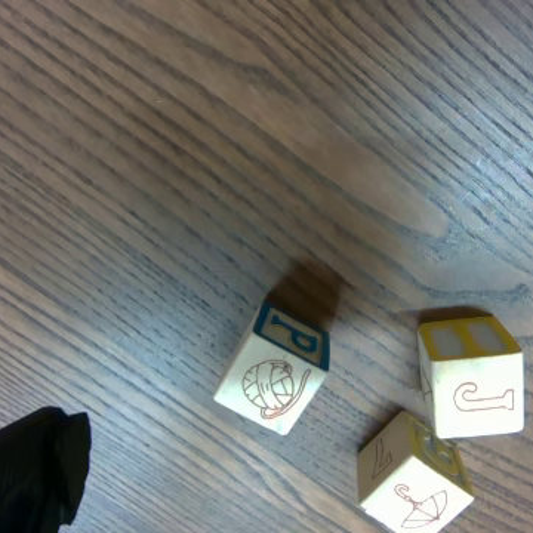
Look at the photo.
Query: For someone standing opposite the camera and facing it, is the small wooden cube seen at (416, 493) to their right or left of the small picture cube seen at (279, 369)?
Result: left
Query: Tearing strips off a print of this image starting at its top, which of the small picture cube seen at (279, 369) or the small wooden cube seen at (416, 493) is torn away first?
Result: the small picture cube
